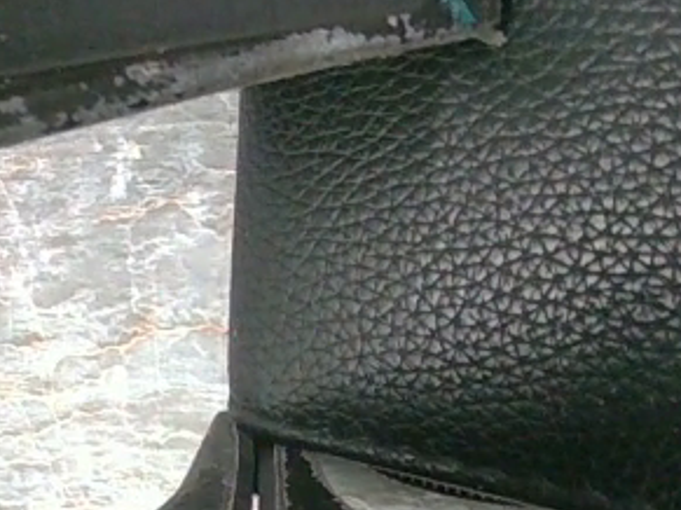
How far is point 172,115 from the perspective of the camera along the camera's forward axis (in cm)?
15.9

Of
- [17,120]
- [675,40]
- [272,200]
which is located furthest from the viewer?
[272,200]

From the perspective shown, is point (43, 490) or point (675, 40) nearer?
point (675, 40)

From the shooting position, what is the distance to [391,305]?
0.12 m

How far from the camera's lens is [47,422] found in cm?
17.2

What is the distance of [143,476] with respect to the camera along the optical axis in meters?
0.16

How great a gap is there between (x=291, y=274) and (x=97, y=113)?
57 millimetres

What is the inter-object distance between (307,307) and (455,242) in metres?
0.02

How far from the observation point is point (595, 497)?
0.12m

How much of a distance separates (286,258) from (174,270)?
0.04 metres

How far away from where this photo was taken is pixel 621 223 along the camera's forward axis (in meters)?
0.11

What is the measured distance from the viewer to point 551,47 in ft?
0.38

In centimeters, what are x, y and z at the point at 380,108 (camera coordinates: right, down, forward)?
(0.5, -1.9, 12.4)

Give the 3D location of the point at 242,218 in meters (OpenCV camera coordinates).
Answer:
(-0.015, -0.005, 0.137)

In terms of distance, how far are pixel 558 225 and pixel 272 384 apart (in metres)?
0.04

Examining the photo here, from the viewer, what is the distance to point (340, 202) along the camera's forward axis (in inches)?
4.97

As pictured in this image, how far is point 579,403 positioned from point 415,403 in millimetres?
21

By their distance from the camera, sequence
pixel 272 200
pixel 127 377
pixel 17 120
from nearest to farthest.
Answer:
pixel 17 120
pixel 272 200
pixel 127 377

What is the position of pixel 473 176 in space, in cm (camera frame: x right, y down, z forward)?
(1.7, -1.0, 11.9)

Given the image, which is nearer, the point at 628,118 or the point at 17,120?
the point at 17,120

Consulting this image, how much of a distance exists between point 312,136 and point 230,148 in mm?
31

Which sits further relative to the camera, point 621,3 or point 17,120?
point 621,3

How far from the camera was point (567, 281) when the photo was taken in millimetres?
116
